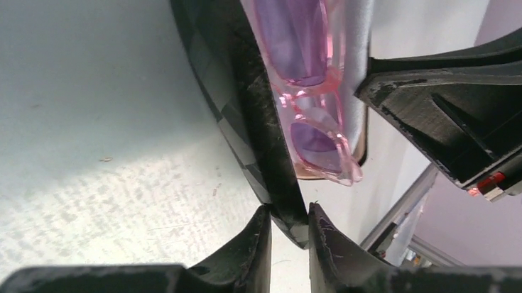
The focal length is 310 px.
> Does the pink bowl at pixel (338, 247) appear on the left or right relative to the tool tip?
Pink bowl not found
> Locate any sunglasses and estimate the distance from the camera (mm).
(311, 99), 151 millimetres
